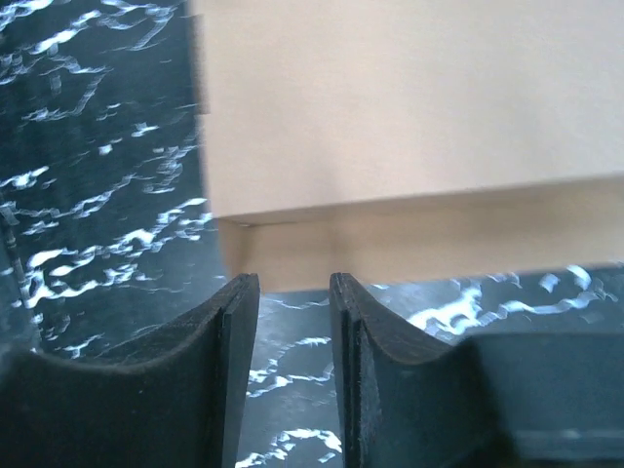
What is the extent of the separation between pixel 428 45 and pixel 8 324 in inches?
14.31

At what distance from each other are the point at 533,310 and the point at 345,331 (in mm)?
217

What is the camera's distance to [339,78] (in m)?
0.214

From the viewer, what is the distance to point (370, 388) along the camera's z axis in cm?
6.9

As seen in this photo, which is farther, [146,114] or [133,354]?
[146,114]

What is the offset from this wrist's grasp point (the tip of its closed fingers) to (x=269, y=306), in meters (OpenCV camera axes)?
(-0.023, 0.033, 0.130)

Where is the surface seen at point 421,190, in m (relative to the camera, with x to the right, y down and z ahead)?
(0.059, -0.026, 0.209)

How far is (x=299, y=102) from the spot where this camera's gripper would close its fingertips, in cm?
11.4

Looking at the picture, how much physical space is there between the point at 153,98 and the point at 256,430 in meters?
0.260

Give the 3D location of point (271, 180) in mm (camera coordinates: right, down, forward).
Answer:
(-23, -32, 216)

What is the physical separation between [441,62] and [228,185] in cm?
13.6

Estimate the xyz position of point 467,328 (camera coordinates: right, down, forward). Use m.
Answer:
(0.108, 0.063, 0.267)

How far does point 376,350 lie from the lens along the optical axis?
0.071 meters

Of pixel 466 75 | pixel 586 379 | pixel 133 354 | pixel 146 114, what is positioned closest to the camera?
pixel 586 379

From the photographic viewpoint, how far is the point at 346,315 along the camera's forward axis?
0.102 metres

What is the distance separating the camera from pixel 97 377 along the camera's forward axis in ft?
0.139

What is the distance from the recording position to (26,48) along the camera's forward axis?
30.1 centimetres

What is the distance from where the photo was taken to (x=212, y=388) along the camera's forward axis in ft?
0.272

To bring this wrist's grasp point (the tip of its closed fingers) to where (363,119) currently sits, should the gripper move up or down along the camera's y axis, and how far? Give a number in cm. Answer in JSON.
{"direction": "up", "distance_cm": 8.2}

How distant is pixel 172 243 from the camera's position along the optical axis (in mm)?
287

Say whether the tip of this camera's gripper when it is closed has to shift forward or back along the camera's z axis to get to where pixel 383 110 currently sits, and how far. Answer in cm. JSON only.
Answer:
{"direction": "forward", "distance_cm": 6.2}

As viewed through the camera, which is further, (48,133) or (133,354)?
(48,133)

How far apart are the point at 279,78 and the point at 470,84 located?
0.347ft

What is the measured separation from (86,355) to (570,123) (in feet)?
1.178

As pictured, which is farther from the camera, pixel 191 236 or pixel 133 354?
pixel 191 236

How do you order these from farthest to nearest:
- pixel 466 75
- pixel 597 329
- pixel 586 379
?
pixel 597 329, pixel 466 75, pixel 586 379

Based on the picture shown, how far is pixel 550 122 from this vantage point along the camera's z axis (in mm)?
204
